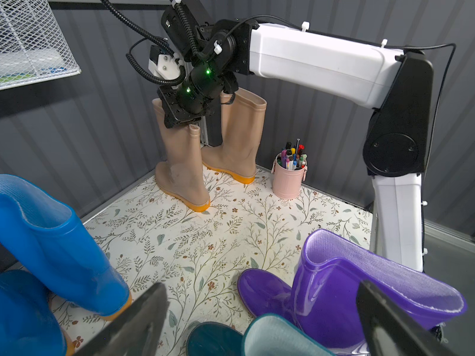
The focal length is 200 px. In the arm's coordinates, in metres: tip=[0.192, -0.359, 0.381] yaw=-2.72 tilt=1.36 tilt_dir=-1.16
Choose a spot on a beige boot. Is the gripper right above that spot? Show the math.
Beige boot: at (182, 165)
Spot straight below the gripper: (253, 347)
Gap right in the image: about -0.177 m
Gap up in the image: about 0.352 m
Image right, in the arm's axes = (cos(yaw), sin(yaw)) = (cos(-2.72), sin(-2.72)) = (-0.912, -0.409)
Image up, in the arm's axes = (-sin(yaw), cos(yaw)) = (0.409, -0.912)
Move = gap right * image right + gap up * image up = -0.177 * (-0.912, -0.409) + 0.352 * (0.409, -0.912) = (0.305, -0.249) m
Target = tip + move = (0.192, -0.359) + (0.305, -0.249) = (0.497, -0.608) m
Length of the move = sqrt(0.305^2 + (-0.249)^2) = 0.394 m
Lined up (within 0.02 m)? 0.394 >= 0.02, so no
